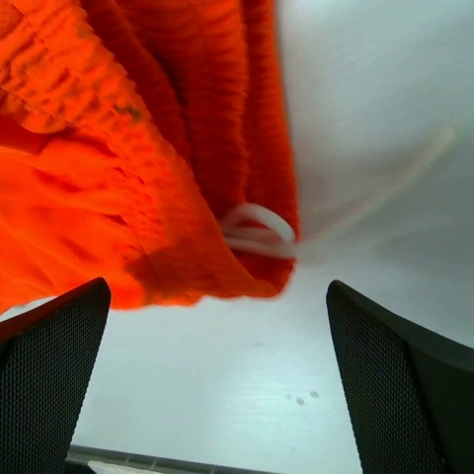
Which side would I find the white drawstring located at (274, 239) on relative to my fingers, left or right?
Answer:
right
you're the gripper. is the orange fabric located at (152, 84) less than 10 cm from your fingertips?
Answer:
yes
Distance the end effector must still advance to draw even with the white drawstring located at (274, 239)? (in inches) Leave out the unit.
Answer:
1.6
